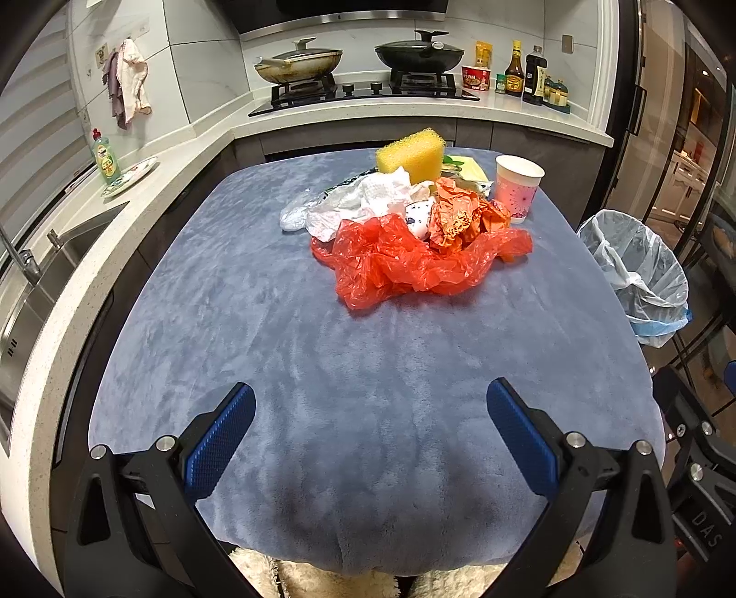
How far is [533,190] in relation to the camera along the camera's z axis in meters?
0.310

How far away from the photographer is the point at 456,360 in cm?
23.8

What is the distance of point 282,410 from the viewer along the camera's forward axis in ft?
0.727

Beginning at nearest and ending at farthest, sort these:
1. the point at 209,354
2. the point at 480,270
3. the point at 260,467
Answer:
the point at 260,467, the point at 480,270, the point at 209,354

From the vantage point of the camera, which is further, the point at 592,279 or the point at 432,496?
the point at 592,279

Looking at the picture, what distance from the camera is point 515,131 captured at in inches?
27.14

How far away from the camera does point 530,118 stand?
0.636 meters

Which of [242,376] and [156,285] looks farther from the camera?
[156,285]

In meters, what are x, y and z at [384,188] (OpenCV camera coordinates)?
(0.016, -0.114, 0.278)

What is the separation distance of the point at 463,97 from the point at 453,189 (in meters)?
0.691

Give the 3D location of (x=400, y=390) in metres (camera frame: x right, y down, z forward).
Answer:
(0.027, 0.076, 0.225)

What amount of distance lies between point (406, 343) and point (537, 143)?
2.897 ft

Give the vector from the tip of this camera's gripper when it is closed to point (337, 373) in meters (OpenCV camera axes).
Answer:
(-0.026, 0.031, 0.110)

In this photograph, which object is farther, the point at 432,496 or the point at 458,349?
the point at 458,349

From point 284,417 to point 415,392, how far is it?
112 mm

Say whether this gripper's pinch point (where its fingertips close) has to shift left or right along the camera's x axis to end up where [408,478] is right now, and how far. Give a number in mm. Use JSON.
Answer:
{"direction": "right", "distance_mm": 30}

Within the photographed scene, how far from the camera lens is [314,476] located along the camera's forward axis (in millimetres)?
184

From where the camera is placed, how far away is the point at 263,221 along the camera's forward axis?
416mm

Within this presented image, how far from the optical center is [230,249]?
37.7 cm

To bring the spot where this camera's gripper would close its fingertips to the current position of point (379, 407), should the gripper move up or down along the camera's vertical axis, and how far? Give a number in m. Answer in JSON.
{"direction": "down", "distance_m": 0.053}

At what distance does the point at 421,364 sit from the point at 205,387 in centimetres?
21.1

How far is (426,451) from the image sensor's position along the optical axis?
191 mm

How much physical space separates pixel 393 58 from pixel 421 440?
41.30 inches

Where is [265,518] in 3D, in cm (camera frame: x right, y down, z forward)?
(-8.0, 17.0, 15.9)

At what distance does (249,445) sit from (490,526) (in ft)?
0.668

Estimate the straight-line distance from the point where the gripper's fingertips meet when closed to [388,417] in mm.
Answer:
102

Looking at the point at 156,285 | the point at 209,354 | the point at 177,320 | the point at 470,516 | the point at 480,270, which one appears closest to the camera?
the point at 470,516
